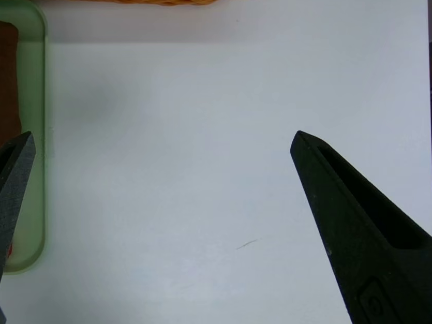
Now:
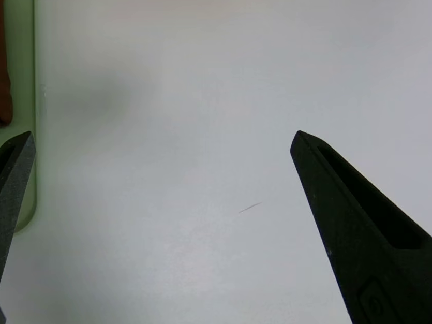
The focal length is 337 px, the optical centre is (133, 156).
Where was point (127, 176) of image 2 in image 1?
[132, 214]
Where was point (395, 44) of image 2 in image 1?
[384, 87]
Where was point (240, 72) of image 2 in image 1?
[239, 115]
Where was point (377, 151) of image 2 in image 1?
hidden
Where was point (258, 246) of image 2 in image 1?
[259, 281]
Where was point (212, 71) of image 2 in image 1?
[213, 114]
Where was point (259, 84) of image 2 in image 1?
[257, 125]
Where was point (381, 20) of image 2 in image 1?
[370, 65]
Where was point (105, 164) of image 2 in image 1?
[111, 203]
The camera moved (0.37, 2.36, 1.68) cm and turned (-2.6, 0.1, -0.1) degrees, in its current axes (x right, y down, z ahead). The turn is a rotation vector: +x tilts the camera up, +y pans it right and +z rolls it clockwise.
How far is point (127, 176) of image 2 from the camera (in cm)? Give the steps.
Match in image 1: (132, 214)
Lens distortion: small
With the camera's turn undone = (132, 214) rotated by (2.6, -0.1, 0.1) degrees = (131, 198)
Disparity in y = 198 − 176 = 22 px
Pixels from centre = 198 − 156 = 42 px
Depth = (focal length × move down − pixels from centre × move ahead) ÷ disparity = (337 × 2.36 − 42 × 1.68) ÷ 22 = (795.32 − 70.56) ÷ 22 = 724.76 ÷ 22 = 32.9 cm
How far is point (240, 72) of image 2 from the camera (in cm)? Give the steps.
Match in image 1: (239, 115)
Lens distortion: small
With the camera's turn undone = (239, 115) rotated by (2.6, -0.1, 0.1) degrees = (239, 100)
Disparity in y = 100 − 72 = 28 px
Pixels from centre = 100 − 156 = -56 px
Depth = (focal length × move down − pixels from centre × move ahead) ÷ disparity = (337 × 2.36 − (-56) × 1.68) ÷ 28 = (795.32 − (-94.08)) ÷ 28 = 889.4 ÷ 28 = 31.8 cm
